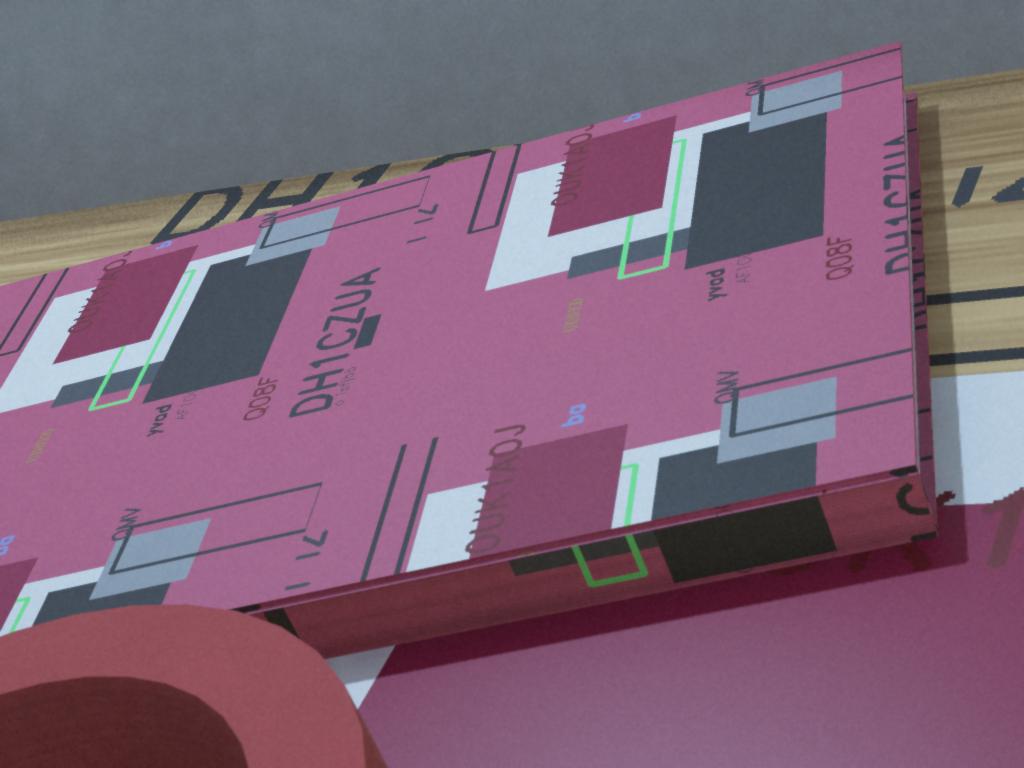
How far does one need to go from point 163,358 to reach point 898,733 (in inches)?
7.49

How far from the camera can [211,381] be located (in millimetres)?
398

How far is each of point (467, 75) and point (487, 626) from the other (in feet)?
1.447

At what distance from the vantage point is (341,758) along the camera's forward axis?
0.230 m

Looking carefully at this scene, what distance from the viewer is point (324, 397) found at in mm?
377

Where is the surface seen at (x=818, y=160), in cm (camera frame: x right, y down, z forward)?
(5.5, -4.0, 38.4)

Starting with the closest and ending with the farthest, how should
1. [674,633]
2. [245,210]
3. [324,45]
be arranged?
[674,633] < [245,210] < [324,45]

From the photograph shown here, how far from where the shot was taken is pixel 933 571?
0.297 m

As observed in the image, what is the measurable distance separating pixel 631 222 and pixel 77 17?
45.3cm

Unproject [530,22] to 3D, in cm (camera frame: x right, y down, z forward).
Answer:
(0.6, -12.2, 71.8)

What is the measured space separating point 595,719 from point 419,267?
0.133 m

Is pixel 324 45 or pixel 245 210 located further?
pixel 324 45

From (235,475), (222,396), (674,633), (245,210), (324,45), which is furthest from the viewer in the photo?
(324,45)

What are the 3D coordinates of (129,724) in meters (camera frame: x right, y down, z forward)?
(-0.048, 0.042, 0.264)

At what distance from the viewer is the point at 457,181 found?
0.433 meters

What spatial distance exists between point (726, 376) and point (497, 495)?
41 mm

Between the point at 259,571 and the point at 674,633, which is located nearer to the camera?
the point at 674,633

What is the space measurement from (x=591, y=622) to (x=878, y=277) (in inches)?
2.99

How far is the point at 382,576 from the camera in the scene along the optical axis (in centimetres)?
32.3

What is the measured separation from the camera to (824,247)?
1.173ft

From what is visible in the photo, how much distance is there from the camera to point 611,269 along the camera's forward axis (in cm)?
37.8

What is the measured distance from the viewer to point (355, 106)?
2.517 ft

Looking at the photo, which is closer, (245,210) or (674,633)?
(674,633)
